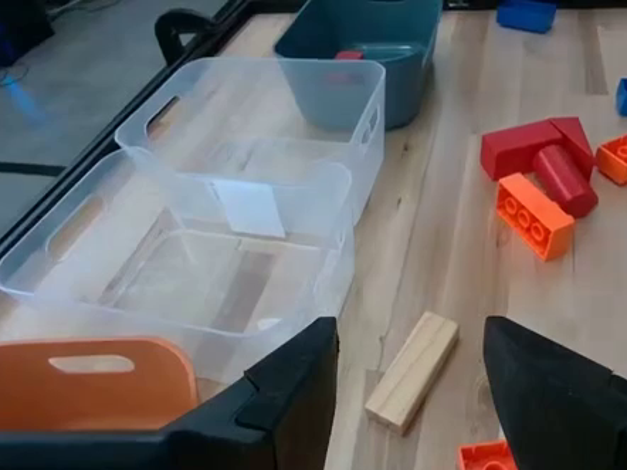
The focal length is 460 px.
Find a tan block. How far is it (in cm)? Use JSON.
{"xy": [412, 372], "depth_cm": 27.6}
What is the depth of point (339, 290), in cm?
33.1
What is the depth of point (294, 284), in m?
0.347
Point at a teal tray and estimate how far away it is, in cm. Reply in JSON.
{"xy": [363, 41], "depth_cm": 58.9}
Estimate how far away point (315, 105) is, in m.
0.452
